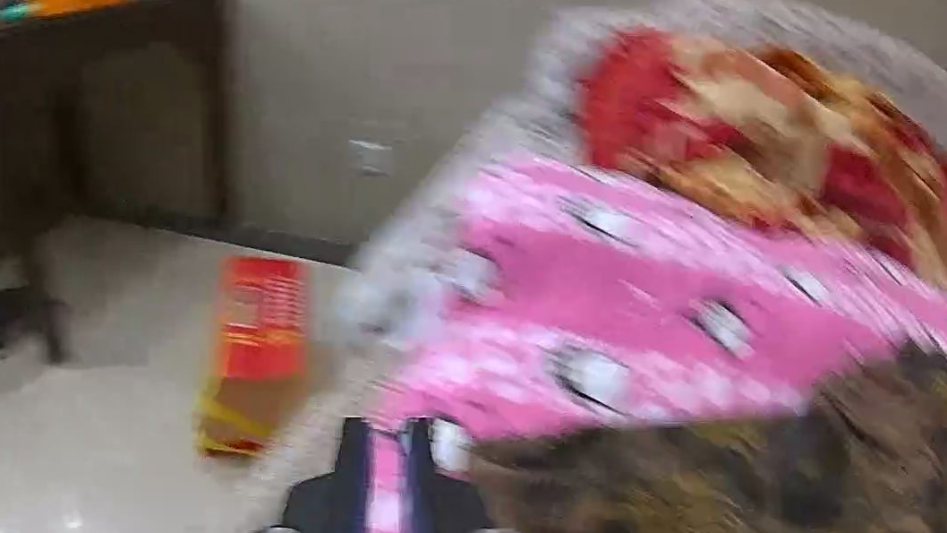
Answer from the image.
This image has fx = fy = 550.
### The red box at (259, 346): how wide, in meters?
0.192 m.

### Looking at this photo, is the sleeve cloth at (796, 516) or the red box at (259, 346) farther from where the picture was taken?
The red box.

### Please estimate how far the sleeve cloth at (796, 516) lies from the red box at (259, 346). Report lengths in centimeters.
93.5 cm.

